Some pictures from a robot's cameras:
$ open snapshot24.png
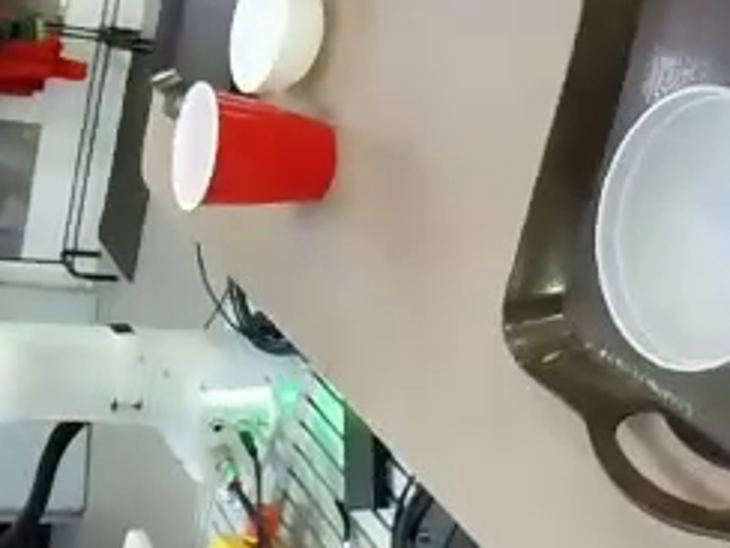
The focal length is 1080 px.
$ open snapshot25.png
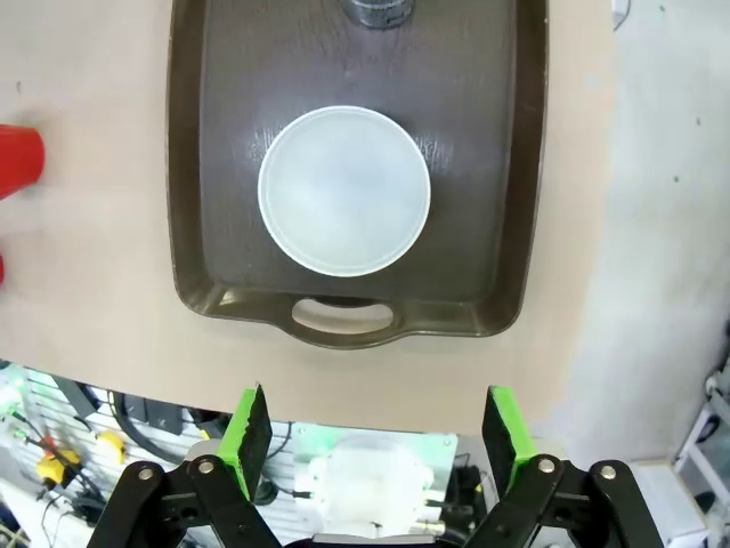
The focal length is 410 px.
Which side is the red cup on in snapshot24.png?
Left
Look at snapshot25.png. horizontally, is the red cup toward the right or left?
Left
